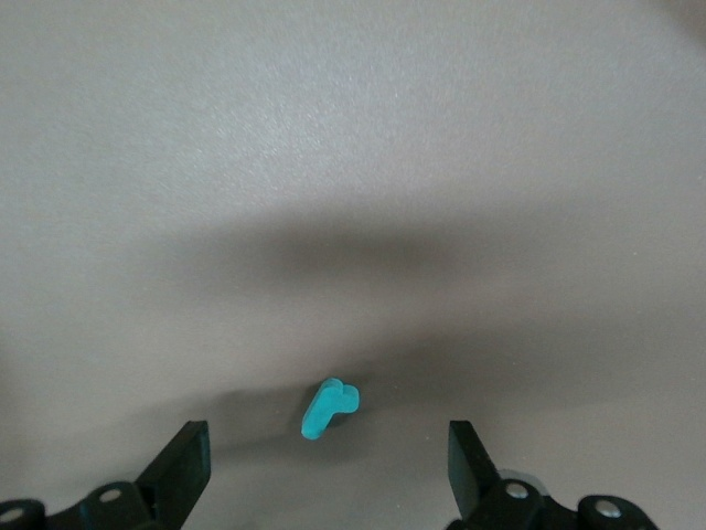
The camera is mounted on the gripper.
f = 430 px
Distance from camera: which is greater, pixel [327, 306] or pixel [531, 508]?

pixel [327, 306]

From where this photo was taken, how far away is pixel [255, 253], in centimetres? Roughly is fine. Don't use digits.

seventeen centimetres

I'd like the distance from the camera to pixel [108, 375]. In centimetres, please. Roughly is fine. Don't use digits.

seventeen centimetres

